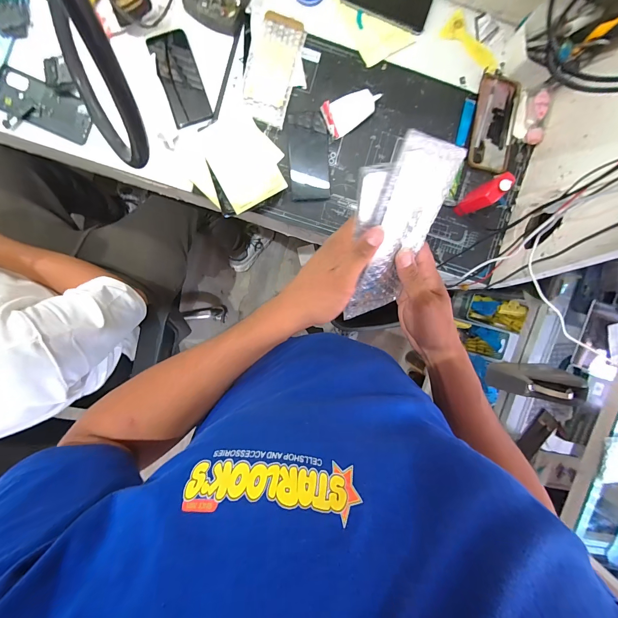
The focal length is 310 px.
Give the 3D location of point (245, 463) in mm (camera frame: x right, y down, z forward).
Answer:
(-35, 85, 169)

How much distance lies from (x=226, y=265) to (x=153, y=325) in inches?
26.90

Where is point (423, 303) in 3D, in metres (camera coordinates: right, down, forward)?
(0.125, -0.006, 0.335)

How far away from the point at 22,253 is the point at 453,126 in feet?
2.701

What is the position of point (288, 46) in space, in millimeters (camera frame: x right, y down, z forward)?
(-35, -457, 536)

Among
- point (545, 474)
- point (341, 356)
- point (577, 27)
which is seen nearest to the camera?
point (341, 356)

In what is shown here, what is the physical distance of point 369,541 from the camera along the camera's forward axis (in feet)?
0.471

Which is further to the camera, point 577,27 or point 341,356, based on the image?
point 577,27

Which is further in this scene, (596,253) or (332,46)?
(332,46)

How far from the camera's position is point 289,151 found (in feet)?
1.842

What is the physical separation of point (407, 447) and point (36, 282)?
27.16 inches

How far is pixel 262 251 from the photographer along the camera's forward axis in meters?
1.305

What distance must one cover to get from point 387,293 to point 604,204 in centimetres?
32.0

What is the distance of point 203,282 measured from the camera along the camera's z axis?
4.372 ft

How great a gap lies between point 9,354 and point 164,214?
0.487 metres

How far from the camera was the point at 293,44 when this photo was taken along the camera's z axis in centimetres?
53.8

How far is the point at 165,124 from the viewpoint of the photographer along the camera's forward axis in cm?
53.8

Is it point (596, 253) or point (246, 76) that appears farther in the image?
point (246, 76)

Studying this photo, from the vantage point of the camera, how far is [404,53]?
555 mm

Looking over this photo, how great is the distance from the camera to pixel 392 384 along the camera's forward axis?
0.311 m

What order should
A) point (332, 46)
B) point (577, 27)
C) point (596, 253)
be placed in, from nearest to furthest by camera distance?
point (596, 253)
point (577, 27)
point (332, 46)

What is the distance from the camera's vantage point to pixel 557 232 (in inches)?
18.62

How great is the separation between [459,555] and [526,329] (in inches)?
32.76
